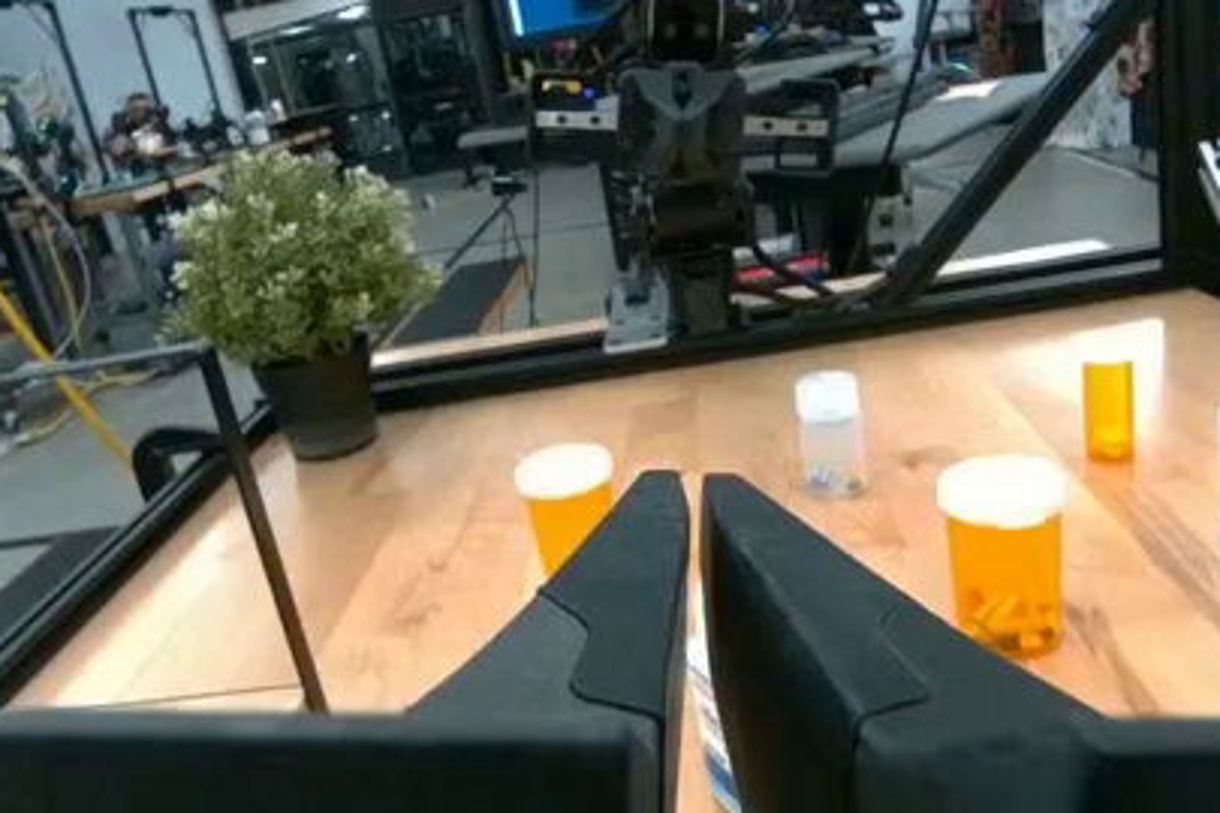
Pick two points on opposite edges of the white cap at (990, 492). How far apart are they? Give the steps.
Actual size ≈ 4.4 cm
Endpoints: (938, 492), (1064, 492)
Apparent size = 1064 - 938 = 126 px
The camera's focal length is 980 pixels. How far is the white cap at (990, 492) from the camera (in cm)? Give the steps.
Depth = focal length · actual size / apparent size = 980 · 4.4 / 126 = 34.2 cm
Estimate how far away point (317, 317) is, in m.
0.638
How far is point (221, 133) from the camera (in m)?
4.712
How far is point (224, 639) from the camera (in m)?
0.495
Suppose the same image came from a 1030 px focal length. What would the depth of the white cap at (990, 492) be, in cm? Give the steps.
Depth = focal length · actual size / apparent size = 1030 · 4.4 / 126 = 36.0 cm
